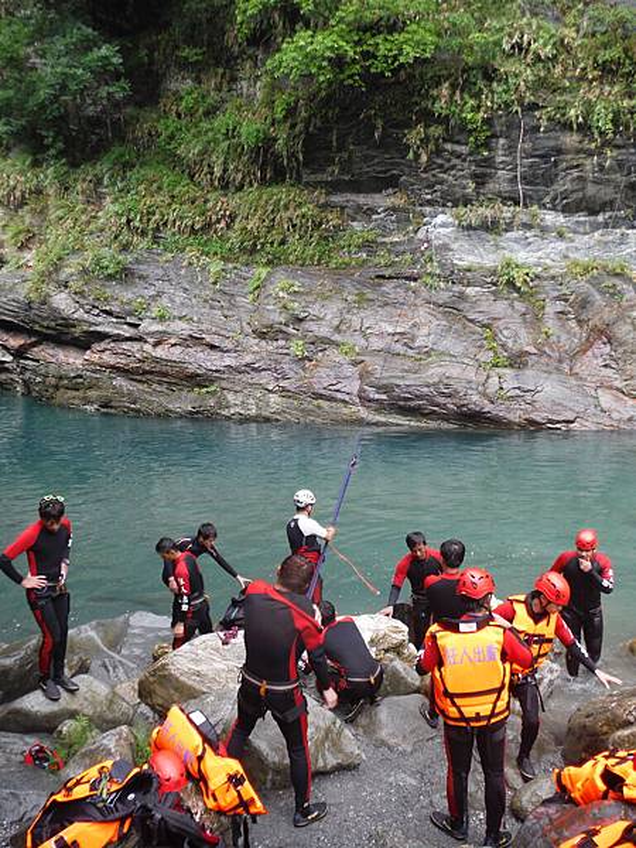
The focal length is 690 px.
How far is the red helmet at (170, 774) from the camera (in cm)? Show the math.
Edge pixels: (167, 749), (167, 793)
Physical span ~ 23.2 cm
Apparent span = 793 - 749 = 44 px
Depth = focal length * physical span / apparent span = 690 * 23.2 / 44 = 363.8 cm
